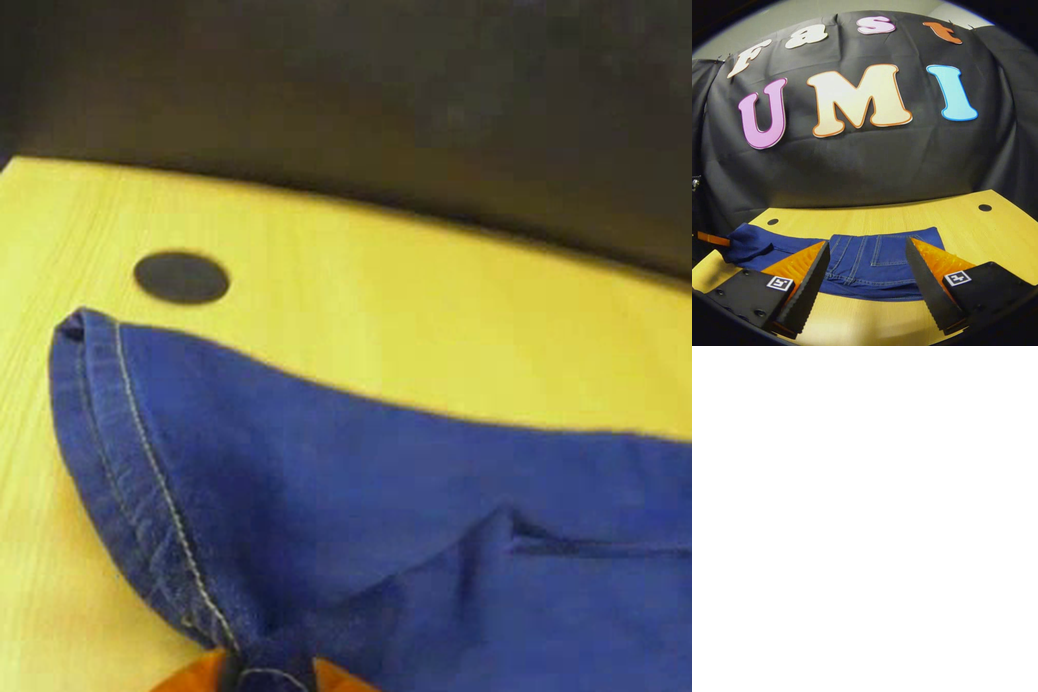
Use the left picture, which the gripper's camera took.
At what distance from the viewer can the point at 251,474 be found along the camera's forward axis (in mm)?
237

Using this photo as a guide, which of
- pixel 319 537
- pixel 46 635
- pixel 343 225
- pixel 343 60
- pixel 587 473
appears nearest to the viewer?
pixel 46 635

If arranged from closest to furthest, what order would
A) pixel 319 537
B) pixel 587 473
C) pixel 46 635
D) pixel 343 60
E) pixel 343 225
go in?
pixel 46 635, pixel 319 537, pixel 587 473, pixel 343 60, pixel 343 225

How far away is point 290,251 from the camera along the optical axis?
41.4cm

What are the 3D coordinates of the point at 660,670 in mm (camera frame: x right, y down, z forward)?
(135, 147, 219)

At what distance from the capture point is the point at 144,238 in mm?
386

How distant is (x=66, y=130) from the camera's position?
0.40 metres

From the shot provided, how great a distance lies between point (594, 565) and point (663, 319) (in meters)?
0.31

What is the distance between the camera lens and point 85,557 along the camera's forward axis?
21.1 centimetres

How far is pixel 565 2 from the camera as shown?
1.131 ft

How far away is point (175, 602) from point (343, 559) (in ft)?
0.23

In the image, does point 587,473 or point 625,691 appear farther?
point 587,473

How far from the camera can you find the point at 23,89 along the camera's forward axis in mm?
359

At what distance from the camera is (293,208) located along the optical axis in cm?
46.2

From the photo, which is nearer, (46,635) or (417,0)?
(46,635)

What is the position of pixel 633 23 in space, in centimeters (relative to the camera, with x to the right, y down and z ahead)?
(19.2, -24.4, 35.6)

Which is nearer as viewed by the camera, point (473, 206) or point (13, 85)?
point (13, 85)

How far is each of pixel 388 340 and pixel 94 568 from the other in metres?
0.21

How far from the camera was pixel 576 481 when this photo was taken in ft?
0.97

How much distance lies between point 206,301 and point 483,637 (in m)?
0.24

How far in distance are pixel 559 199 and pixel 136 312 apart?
329mm

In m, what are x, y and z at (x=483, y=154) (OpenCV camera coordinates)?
(0.098, -0.154, 0.441)

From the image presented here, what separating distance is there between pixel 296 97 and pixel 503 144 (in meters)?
0.15
